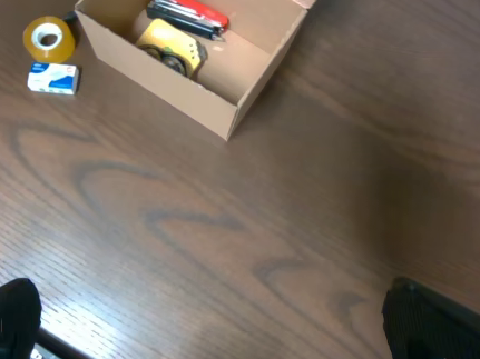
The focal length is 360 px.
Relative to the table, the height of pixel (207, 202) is 0.0 centimetres.
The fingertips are 31.0 centimetres off the table.
